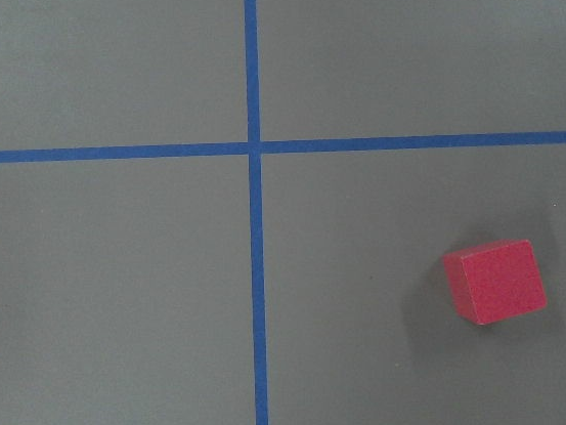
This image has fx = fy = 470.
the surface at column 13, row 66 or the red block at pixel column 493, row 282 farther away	The surface at column 13, row 66
